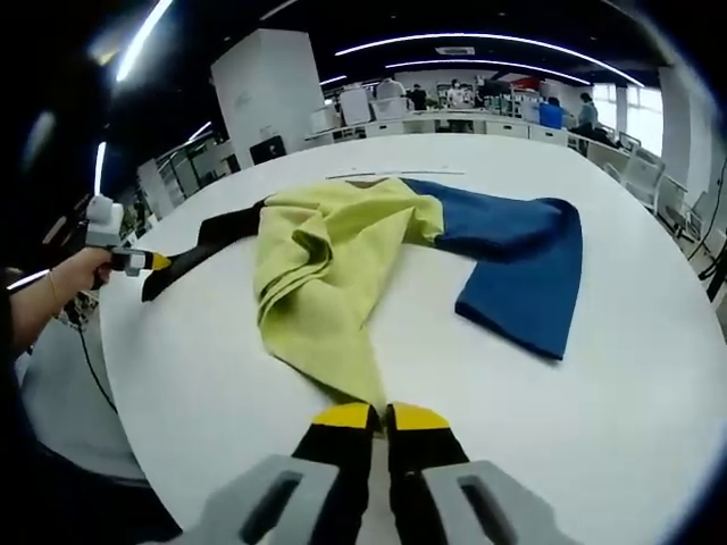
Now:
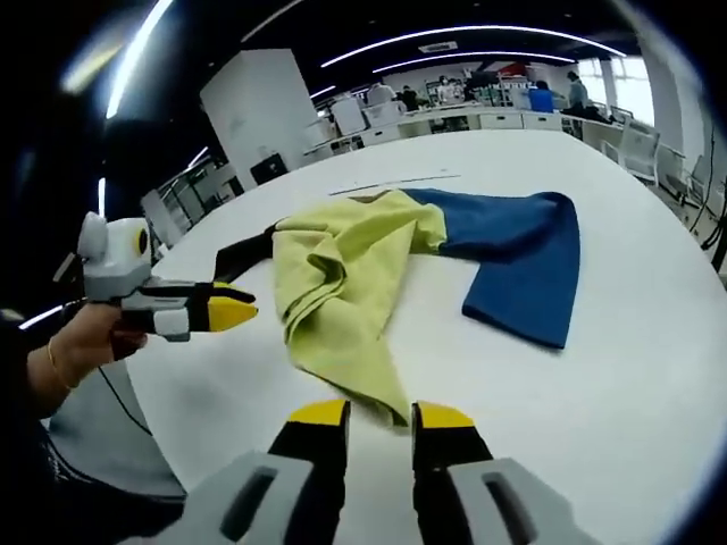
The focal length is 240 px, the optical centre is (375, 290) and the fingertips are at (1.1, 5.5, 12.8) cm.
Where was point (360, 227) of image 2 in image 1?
[353, 210]
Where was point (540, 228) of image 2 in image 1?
[542, 232]
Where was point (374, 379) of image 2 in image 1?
[351, 373]
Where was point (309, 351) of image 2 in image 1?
[283, 336]
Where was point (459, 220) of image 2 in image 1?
[458, 215]
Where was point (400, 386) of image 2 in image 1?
[379, 382]
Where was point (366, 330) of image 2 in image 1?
[348, 318]
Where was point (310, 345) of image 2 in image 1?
[285, 329]
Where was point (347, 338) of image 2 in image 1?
[325, 325]
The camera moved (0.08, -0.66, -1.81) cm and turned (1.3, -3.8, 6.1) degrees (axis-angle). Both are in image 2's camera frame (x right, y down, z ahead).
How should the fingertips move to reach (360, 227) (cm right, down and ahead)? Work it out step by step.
Same point in image 1: (353, 210)
Lens distortion: too large to triangulate
Estimated depth: about 26.4 cm
Right of the camera: about -1.7 cm
Down from the camera: about -7.1 cm
From the fingertips = (right, down, depth) - fingertips = (-1.7, -7.1, 26.4) - (1.1, 5.5, 12.8) = (-2.8, -12.6, 13.6) cm
Would closing now pinch that exact spot? no
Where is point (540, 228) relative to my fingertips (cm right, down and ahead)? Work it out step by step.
Same point in image 1: (542, 232)
Lens distortion: noticeable, but triangulation still works here
With the camera's turn undone = (542, 232) rotated by (-1.3, 3.8, -6.1) degrees = (558, 216)
Shift in x = 558 - 540 = 18 px
Pixels from centre = 558 - 375 = 183 px
Depth = (focal length * move right - pixels from centre * move ahead) / shift = (240 * 0.08 - 183 * (-1.81)) / 18 = (19.2 - (-331.23)) / 18 = 350.43 / 18 = 19.5 cm
Right of the camera: about 16.6 cm
Down from the camera: about -6.2 cm
From the fingertips = (right, down, depth) - fingertips = (16.6, -6.2, 19.5) - (1.1, 5.5, 12.8) = (15.5, -11.7, 6.7) cm
Would closing now pinch that exact spot? no
